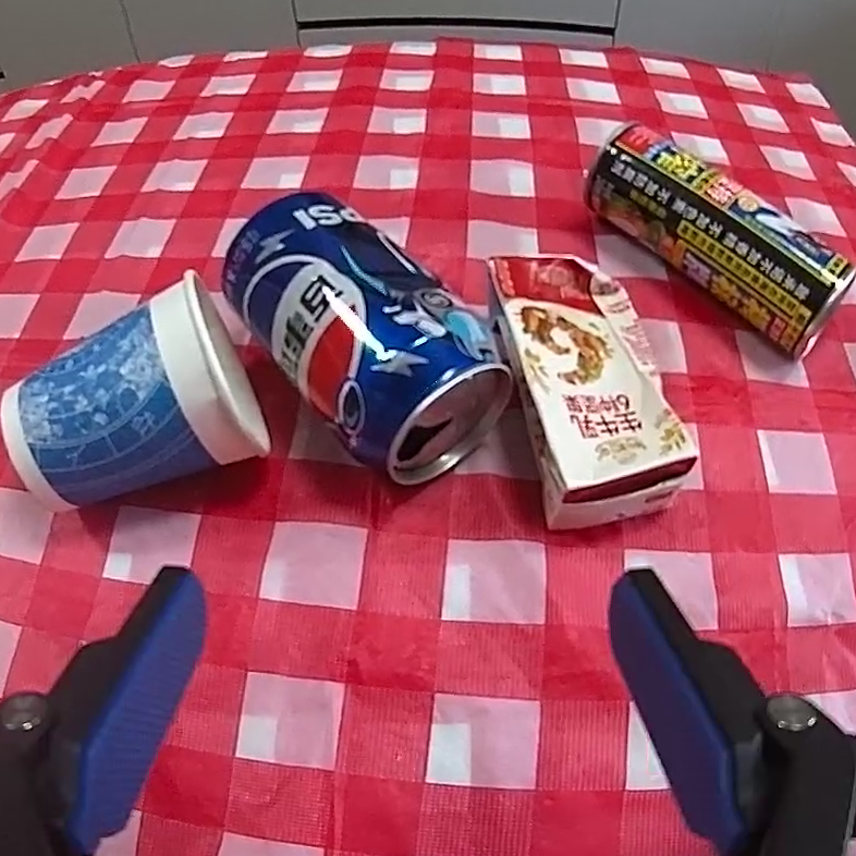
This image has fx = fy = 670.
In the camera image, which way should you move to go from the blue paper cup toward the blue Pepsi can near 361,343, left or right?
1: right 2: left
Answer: 1
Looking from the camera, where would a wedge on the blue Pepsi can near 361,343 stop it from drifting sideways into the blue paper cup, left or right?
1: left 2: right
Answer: 1
